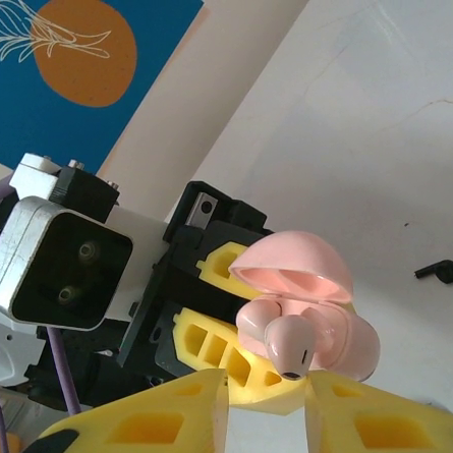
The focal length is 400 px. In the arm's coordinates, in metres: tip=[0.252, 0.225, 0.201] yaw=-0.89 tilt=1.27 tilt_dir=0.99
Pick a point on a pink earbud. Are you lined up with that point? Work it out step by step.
Pink earbud: pixel (289, 335)
Where the gripper would land if lowered vertically: (292, 396)
Error right in the image: about 0.004 m
Error up in the image: about 0.013 m
Image right, in the arm's axes = (cos(yaw), sin(yaw)) = (cos(-0.89), sin(-0.89)) = (0.629, -0.777)
Image up, in the arm's axes = (-sin(yaw), cos(yaw)) = (0.777, 0.629)
Move = error right * image right + error up * image up = 0.004 * (0.629, -0.777) + 0.013 * (0.777, 0.629) = (0.013, 0.005) m
Goal = tip + move = (0.252, 0.225) + (0.013, 0.005) = (0.265, 0.230) m
Distance to move = sqrt(0.013^2 + 0.005^2) = 0.014 m
Lined up (within 0.02 m)? 0.014 < 0.02, so yes
